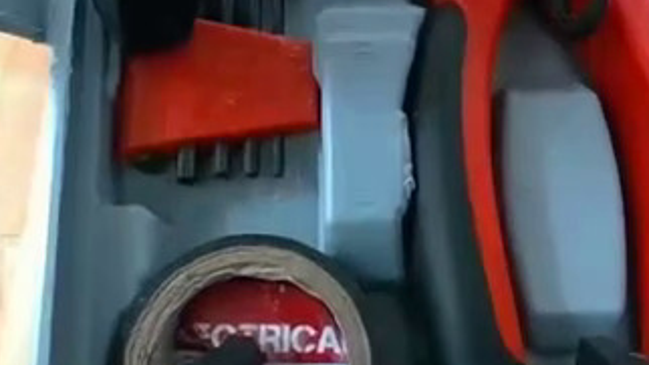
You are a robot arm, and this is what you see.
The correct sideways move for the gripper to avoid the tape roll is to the right.
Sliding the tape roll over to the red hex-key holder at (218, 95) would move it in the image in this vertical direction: up.
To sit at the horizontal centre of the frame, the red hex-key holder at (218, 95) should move right.
